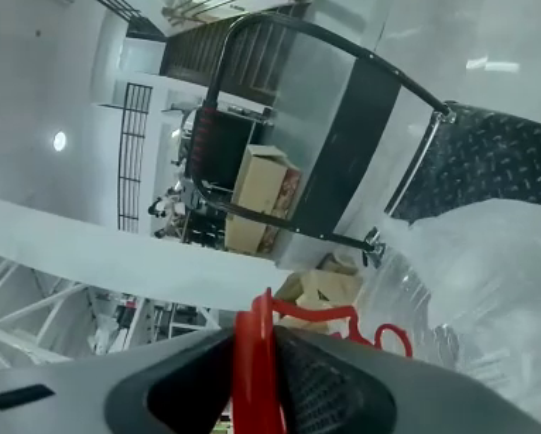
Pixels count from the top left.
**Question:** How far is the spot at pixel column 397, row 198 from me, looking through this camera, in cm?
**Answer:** 66.2

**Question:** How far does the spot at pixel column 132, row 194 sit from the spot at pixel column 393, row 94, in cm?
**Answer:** 777.0

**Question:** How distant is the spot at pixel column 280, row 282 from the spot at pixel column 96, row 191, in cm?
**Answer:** 766.1

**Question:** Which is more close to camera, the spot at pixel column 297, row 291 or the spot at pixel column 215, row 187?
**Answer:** spot at pixel column 297, row 291

